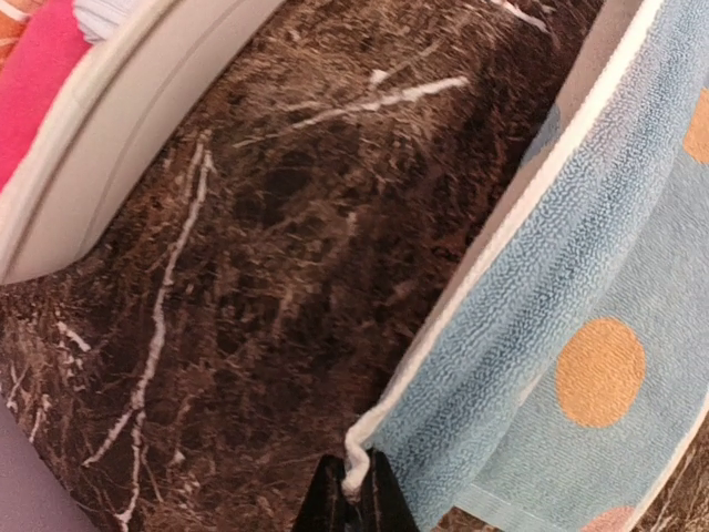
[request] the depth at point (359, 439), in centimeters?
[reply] 9.0 cm
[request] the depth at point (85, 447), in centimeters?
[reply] 19.7 cm
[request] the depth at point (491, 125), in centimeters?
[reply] 14.9 cm
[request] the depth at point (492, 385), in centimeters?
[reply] 9.0 cm
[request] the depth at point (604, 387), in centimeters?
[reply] 12.7 cm
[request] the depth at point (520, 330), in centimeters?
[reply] 8.9 cm
